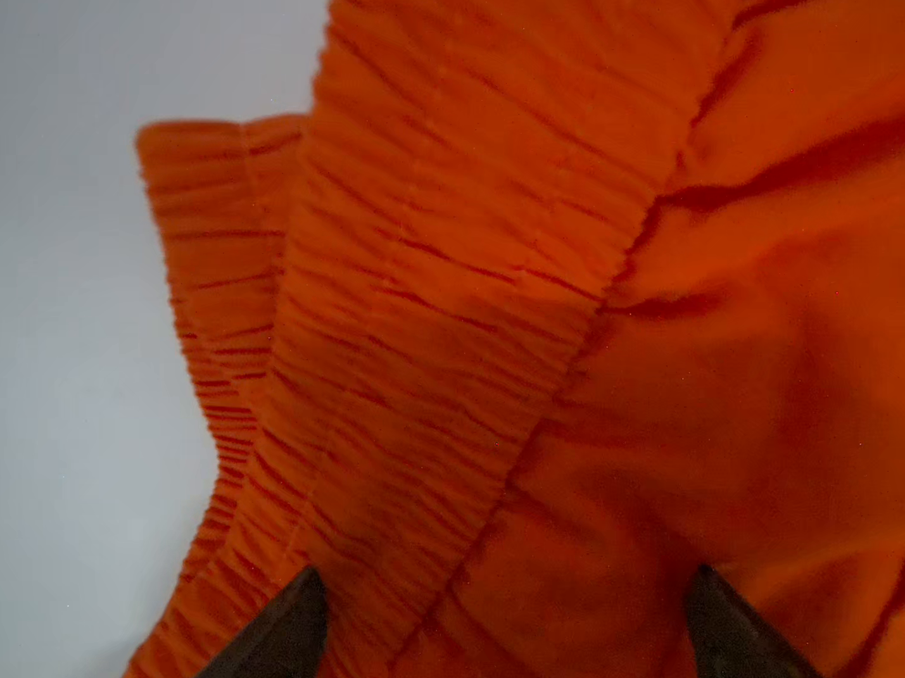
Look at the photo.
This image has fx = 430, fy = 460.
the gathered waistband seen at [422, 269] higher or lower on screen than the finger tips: higher
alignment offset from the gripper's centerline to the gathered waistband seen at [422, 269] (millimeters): left: 15; up: 62
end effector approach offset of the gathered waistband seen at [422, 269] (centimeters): 2.2
